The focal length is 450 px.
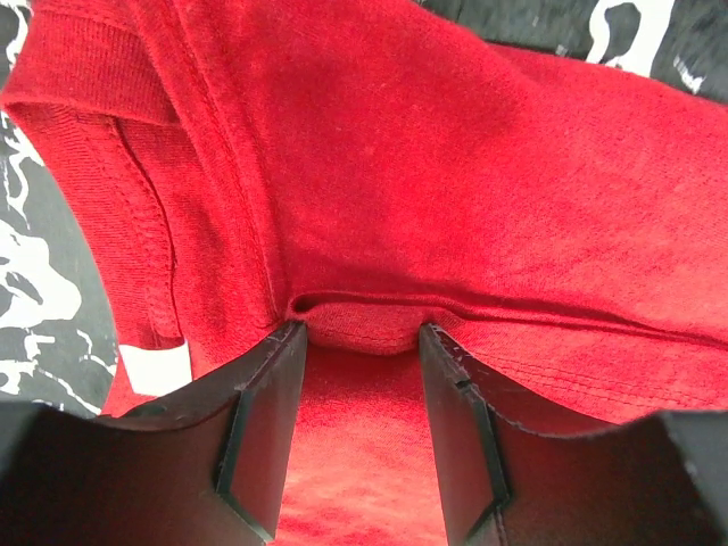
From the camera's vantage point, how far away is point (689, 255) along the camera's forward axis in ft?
0.435

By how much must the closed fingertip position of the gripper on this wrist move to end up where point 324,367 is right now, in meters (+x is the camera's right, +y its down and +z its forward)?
(-0.012, 0.011, 0.001)

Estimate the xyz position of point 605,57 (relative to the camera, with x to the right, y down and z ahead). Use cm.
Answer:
(6.1, -5.6, 11.2)

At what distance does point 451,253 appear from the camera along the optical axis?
5.20 inches

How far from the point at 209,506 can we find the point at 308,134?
0.291 ft

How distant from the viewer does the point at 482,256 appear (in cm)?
13.2

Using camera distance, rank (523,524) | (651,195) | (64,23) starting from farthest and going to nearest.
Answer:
(651,195) > (64,23) > (523,524)

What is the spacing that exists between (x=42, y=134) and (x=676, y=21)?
0.536ft

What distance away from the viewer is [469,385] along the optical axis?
93mm

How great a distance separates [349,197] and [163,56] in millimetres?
57

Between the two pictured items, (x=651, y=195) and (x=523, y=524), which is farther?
(x=651, y=195)

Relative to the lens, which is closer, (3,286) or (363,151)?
(363,151)

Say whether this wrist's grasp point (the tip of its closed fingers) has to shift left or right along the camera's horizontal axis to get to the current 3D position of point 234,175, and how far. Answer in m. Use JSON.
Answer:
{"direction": "left", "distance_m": 0.034}

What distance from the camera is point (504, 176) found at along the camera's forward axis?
121 mm

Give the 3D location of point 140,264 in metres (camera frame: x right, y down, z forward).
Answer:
(-0.068, -0.004, 0.133)

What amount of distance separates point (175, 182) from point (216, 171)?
0.015 metres

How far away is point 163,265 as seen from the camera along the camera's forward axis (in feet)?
0.441

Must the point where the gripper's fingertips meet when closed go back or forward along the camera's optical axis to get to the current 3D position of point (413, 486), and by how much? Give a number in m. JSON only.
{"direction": "forward", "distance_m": 0.026}

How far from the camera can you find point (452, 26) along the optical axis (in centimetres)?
10.5

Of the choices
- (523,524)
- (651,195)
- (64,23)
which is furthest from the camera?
(651,195)

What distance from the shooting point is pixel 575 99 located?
11.3 cm

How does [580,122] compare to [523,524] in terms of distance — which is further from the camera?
[580,122]

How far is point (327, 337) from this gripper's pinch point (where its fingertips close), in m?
0.011

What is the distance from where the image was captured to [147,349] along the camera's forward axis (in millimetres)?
147

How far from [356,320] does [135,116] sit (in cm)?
8.3

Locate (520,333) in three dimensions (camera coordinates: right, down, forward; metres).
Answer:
(0.050, 0.018, 0.144)

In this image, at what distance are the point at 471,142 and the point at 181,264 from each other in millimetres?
93
